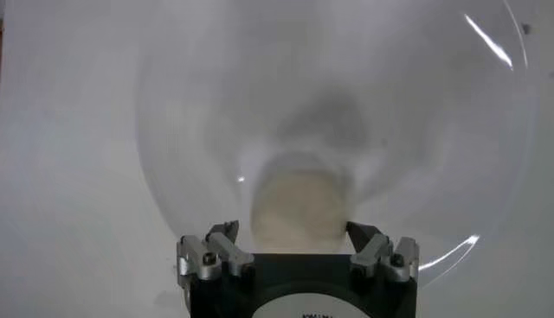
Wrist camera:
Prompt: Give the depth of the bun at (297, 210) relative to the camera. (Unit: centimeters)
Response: 26.6 centimeters.

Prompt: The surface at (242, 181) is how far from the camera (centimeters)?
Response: 25.4 centimeters.

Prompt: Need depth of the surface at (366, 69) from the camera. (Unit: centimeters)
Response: 24.1 centimeters.

